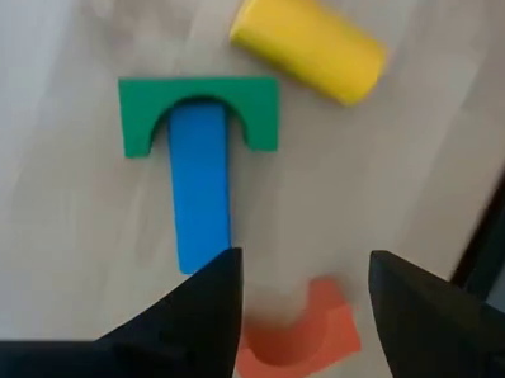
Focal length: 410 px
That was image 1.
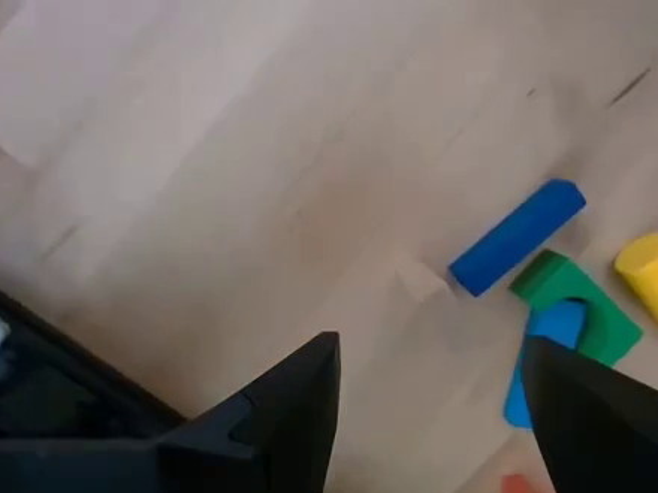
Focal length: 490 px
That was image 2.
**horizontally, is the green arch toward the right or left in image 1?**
left

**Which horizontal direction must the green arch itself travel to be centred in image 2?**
left

